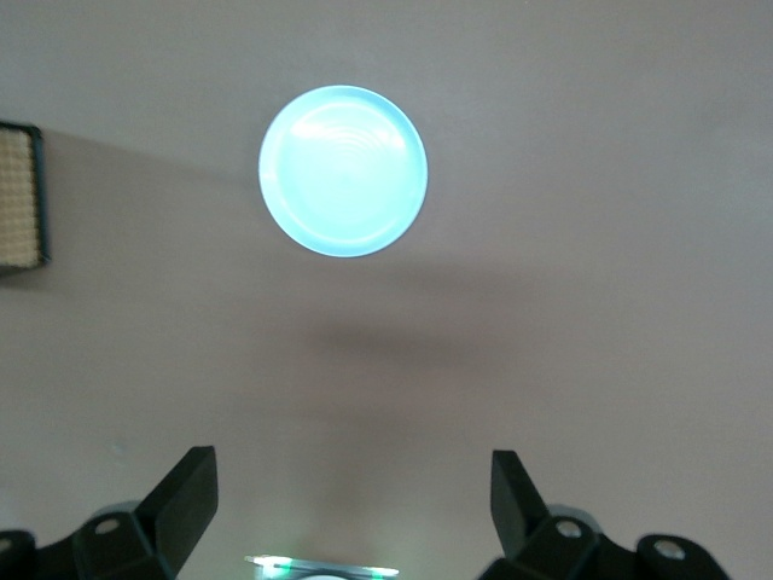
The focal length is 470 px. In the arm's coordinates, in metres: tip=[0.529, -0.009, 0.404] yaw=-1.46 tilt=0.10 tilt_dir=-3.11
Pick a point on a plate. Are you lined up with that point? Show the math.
Plate: at (343, 169)
Spot straight below the gripper: (379, 269)
Error right in the image ≈ -0.038 m
Error up in the image ≈ 0.116 m
Image right, in the arm's axes = (cos(yaw), sin(yaw)) = (cos(-1.46), sin(-1.46)) = (0.111, -0.994)
Image up, in the arm's axes = (-sin(yaw), cos(yaw)) = (0.994, 0.111)
Move = error right × image right + error up × image up = -0.038 × (0.111, -0.994) + 0.116 × (0.994, 0.111) = (0.111, 0.051) m
Target = tip + move = (0.529, -0.009) + (0.111, 0.051) = (0.640, 0.042) m
Distance to move = √(0.111² + 0.051²) = 0.122 m
Lined up (within 0.02 m)? 0.122 ≥ 0.02, so no
